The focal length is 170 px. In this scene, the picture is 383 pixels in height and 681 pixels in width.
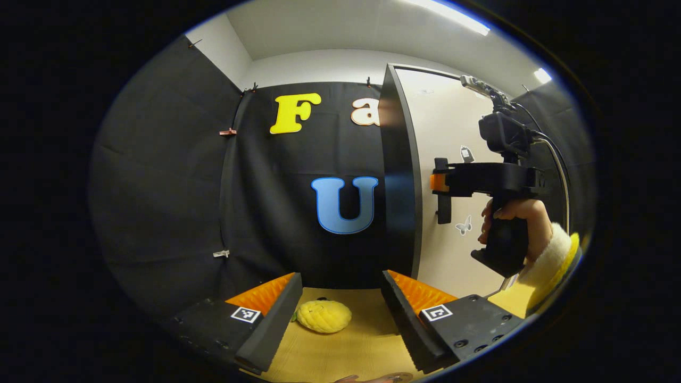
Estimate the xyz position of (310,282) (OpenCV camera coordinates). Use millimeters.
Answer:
(-158, 553, 814)

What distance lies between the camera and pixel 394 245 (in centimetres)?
48.8

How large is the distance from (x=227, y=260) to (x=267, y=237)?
0.943 ft

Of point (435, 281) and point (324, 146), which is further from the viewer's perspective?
point (324, 146)

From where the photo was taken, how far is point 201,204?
55.4cm

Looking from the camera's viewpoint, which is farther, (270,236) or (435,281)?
(270,236)

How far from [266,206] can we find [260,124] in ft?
1.600

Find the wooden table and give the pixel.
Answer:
(346,351)

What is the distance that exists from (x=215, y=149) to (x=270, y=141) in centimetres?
28.2

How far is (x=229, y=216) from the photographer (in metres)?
0.704

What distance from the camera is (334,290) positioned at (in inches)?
29.92

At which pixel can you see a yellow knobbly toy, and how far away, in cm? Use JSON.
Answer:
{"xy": [324, 315], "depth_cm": 42.0}

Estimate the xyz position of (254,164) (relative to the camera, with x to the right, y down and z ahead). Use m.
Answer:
(-0.410, -0.160, 0.739)

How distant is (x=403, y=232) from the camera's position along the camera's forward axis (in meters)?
0.405

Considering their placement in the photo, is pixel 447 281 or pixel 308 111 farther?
pixel 308 111

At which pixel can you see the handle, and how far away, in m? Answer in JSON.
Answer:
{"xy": [442, 205], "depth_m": 0.278}

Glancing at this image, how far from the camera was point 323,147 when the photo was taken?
0.821m

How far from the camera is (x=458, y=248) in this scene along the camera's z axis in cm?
30.1

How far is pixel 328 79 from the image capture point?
0.838 metres

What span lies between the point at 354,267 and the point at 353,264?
2.8 cm
